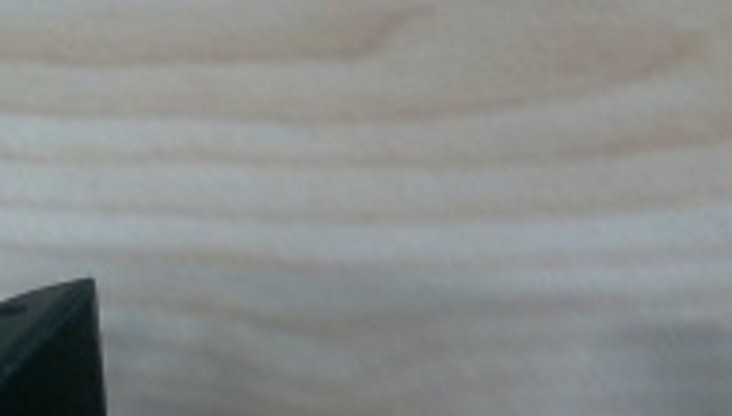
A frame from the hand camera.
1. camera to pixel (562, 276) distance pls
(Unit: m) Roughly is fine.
0.12 m.
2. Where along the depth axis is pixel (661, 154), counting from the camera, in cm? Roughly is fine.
14 cm.
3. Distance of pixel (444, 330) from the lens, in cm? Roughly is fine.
12 cm.
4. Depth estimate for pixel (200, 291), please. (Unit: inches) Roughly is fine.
5 in.
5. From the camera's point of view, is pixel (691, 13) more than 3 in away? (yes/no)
Yes.
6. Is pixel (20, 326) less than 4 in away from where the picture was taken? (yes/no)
Yes.
